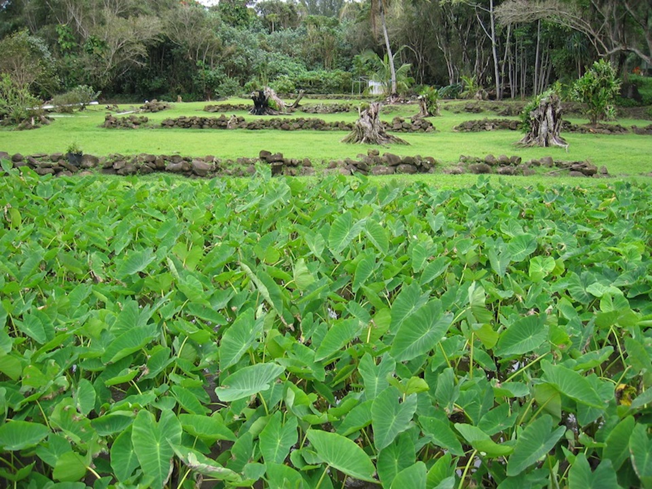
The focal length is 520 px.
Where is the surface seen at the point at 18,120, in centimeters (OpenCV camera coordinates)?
(-874, -351, 1477)

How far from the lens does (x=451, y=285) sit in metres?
1.61

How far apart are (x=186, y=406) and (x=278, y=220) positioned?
4.46ft

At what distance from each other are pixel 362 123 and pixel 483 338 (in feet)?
35.0

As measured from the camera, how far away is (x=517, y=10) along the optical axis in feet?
57.4

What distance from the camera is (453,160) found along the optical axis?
9.19m

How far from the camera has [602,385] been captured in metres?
0.95

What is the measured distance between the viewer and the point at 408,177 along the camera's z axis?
745 centimetres

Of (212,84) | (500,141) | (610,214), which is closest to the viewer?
(610,214)

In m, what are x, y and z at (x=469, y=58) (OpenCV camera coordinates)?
(7.81, -10.14, 28.36)

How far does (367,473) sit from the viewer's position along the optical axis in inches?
33.4

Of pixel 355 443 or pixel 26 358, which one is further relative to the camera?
pixel 26 358

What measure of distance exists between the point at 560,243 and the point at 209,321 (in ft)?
4.57

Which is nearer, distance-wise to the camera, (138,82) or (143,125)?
(143,125)

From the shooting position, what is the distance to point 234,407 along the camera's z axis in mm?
1010

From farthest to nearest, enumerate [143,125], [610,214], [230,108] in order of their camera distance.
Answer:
[230,108], [143,125], [610,214]

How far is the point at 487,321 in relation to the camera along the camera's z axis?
1211 mm

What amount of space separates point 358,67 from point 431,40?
4876mm

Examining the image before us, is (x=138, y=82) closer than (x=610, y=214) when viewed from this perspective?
No

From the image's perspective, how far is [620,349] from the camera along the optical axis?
46.7 inches

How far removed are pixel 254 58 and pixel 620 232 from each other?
31934 mm

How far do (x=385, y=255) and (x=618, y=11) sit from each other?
2054cm

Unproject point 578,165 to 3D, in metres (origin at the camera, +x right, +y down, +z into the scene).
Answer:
(3.85, -1.20, 7.94)
